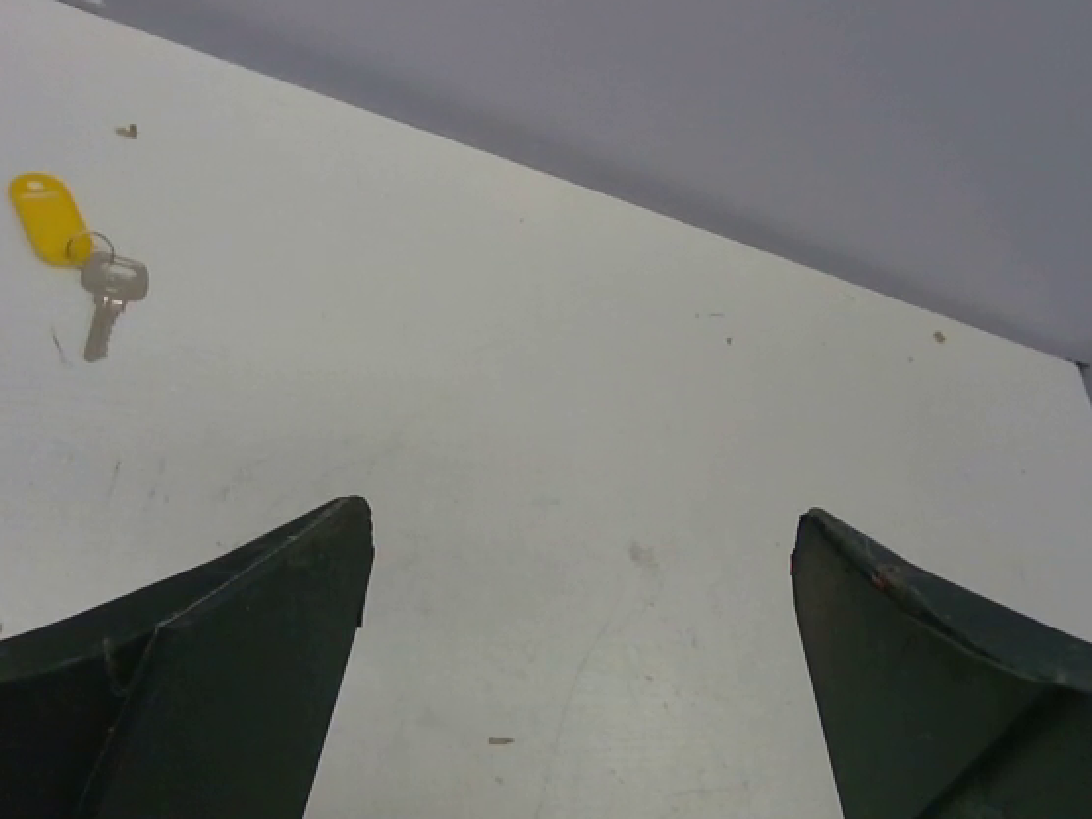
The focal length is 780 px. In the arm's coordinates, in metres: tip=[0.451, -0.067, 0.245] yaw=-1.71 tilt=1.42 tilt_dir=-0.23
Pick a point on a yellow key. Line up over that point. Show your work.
Yellow key: at (44, 205)
Where the gripper would land: (310, 696)
Error right in the image ≈ -0.156 m
Error up in the image ≈ 0.190 m
Image right, in the arm's axes = (cos(yaw), sin(yaw)) = (cos(-1.71), sin(-1.71)) = (-0.139, -0.990)
Image up, in the arm's axes = (-sin(yaw), cos(yaw)) = (0.990, -0.139)
Move = error right · image right + error up · image up = -0.156 · (-0.139, -0.990) + 0.190 · (0.990, -0.139) = (0.210, 0.128) m
Target = tip + move = (0.451, -0.067) + (0.210, 0.128) = (0.661, 0.061) m
Length of the move = √(0.210² + 0.128²) = 0.246 m
Lined up before the move (within 0.02 m)? 0.246 ≥ 0.02, so no
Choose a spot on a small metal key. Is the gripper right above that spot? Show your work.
Small metal key: at (118, 279)
Where the gripper would land: (310, 696)
Error right in the image ≈ -0.119 m
Error up in the image ≈ 0.166 m
Image right, in the arm's axes = (cos(yaw), sin(yaw)) = (cos(-1.71), sin(-1.71)) = (-0.139, -0.990)
Image up, in the arm's axes = (-sin(yaw), cos(yaw)) = (0.990, -0.139)
Move = error right · image right + error up · image up = -0.119 · (-0.139, -0.990) + 0.166 · (0.990, -0.139) = (0.181, 0.095) m
Target = tip + move = (0.451, -0.067) + (0.181, 0.095) = (0.632, 0.028) m
Length of the move = √(0.181² + 0.095²) = 0.204 m
Lined up (within 0.02 m)? 0.204 ≥ 0.02, so no
